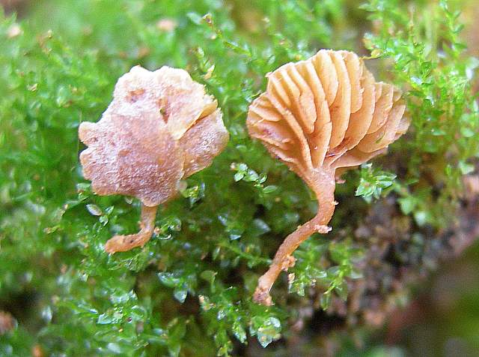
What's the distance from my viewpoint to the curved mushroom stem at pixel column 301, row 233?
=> approximately 5.3 cm
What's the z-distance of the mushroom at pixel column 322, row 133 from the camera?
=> approximately 5.1 cm
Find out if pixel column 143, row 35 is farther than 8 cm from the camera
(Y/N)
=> N
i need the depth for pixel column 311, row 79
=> approximately 5.0 cm
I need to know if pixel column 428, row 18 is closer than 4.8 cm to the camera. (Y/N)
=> N
